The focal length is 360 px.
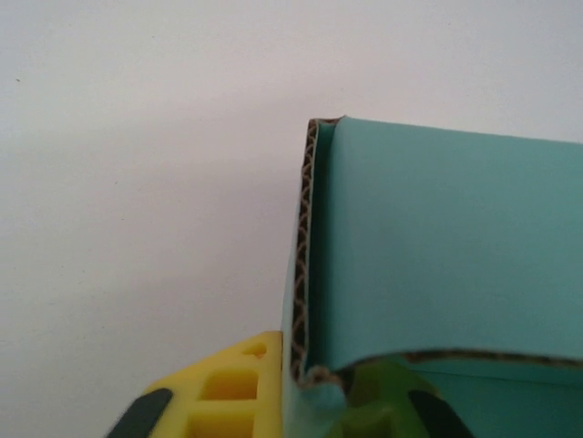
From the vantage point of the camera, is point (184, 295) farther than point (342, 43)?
No

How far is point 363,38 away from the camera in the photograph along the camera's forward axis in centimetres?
23.0

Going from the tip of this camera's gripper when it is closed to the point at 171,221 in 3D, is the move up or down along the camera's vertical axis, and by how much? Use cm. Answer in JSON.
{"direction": "up", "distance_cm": 3.4}

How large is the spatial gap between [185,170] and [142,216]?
0.098 ft

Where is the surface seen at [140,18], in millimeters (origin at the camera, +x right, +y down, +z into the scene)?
(-95, -129, 228)

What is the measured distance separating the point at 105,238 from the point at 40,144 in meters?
0.066

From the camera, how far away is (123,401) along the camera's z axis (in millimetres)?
119

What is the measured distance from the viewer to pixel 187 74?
0.203m

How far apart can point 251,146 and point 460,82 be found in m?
0.135

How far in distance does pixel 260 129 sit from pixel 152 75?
0.240 feet

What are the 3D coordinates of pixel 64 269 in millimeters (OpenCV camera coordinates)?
(-89, 20, 141)

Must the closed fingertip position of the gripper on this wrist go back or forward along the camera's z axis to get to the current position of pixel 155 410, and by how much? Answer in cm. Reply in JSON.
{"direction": "back", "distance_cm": 3.5}

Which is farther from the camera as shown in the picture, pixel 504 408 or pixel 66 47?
pixel 66 47

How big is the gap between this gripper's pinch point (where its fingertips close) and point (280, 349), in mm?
15

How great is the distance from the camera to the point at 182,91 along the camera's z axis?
7.71 inches

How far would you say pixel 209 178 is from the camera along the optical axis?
167mm

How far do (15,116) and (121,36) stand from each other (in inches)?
3.11

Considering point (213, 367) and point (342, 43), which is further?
point (342, 43)

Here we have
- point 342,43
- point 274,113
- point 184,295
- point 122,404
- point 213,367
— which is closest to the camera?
point 213,367

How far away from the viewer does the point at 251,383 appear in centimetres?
7.1

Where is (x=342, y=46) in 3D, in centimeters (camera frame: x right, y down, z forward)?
(3.4, -10.9, 22.5)

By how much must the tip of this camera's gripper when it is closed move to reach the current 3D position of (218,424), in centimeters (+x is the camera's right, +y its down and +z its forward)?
(-1.4, 0.0, -3.4)

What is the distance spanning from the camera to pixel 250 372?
7.1cm

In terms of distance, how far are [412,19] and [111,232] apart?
0.235 m

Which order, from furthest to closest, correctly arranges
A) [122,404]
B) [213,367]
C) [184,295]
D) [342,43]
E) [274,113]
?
[342,43], [274,113], [184,295], [122,404], [213,367]

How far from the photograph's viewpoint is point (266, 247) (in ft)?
0.496

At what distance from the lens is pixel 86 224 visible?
15.1cm
